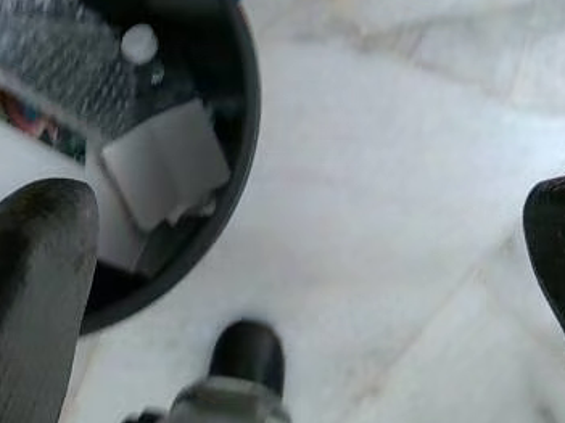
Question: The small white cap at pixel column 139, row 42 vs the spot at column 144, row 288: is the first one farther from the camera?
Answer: yes

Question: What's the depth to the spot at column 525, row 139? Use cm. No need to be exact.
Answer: about 67 cm

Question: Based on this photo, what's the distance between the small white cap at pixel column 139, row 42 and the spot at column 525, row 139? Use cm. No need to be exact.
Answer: about 39 cm

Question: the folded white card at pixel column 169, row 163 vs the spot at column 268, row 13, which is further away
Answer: the spot at column 268, row 13

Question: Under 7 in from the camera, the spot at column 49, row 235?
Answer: yes

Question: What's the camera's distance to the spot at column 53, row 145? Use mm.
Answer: about 507 mm

